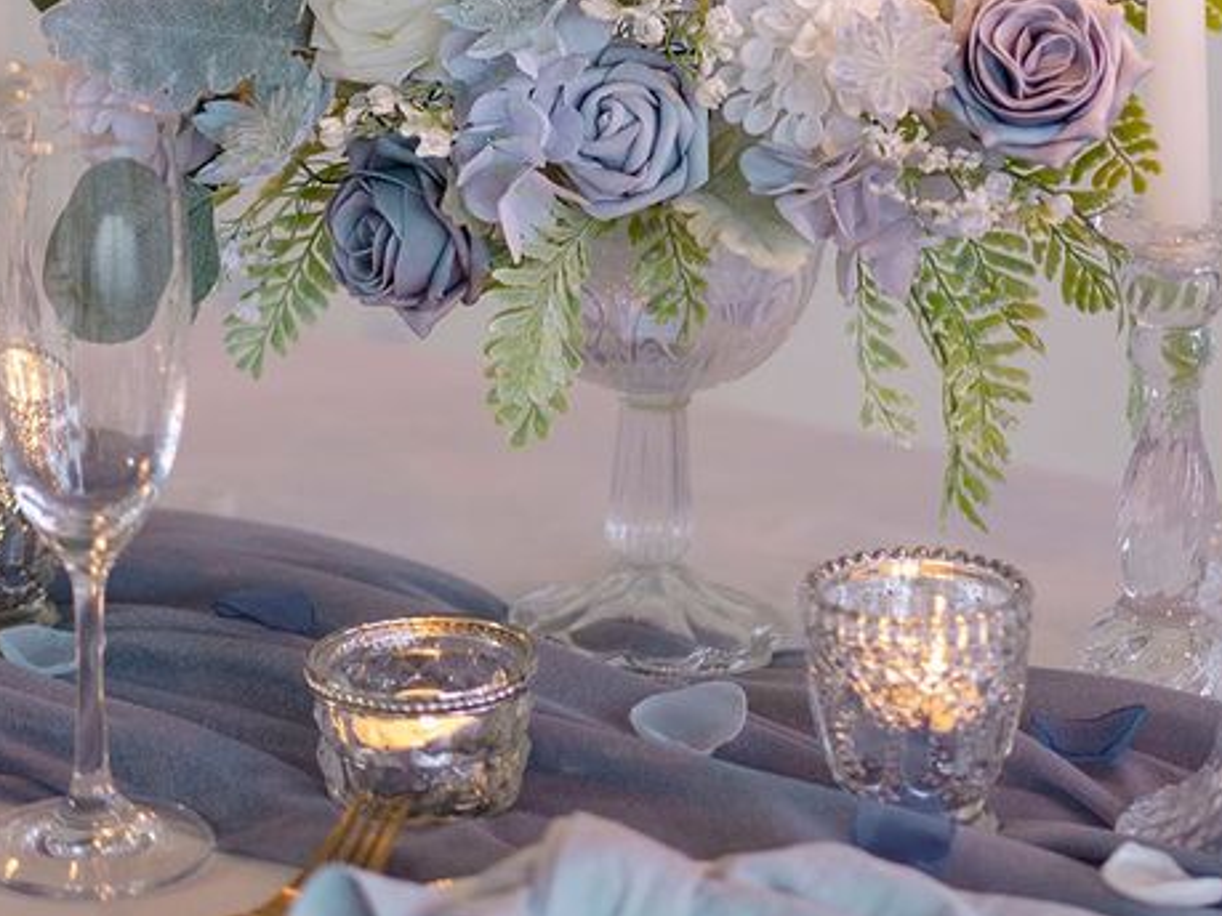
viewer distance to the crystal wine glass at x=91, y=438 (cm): 130
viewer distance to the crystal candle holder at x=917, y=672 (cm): 132
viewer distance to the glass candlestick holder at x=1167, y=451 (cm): 145
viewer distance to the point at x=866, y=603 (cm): 134
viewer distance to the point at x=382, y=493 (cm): 165
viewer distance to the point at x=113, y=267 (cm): 129
